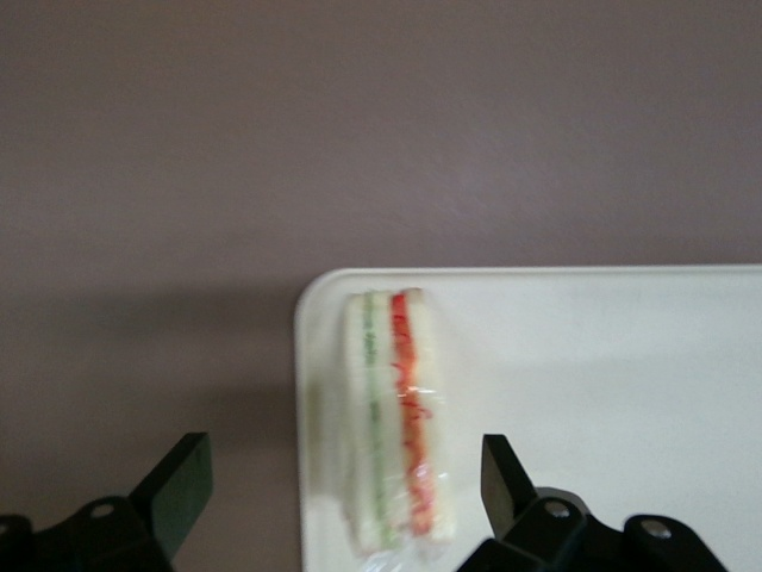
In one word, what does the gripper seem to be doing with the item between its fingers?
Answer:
Grasping
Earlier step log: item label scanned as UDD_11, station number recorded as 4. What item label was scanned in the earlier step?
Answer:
The item label scanned was UDD_11.
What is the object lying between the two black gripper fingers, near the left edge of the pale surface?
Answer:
a wrapped sandwich
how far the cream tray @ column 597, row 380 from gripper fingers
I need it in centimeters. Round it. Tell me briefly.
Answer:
The cream tray @ column 597, row 380 is located 22 cm from the end effector's fingertips.
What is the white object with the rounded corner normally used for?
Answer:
holding or carrying items
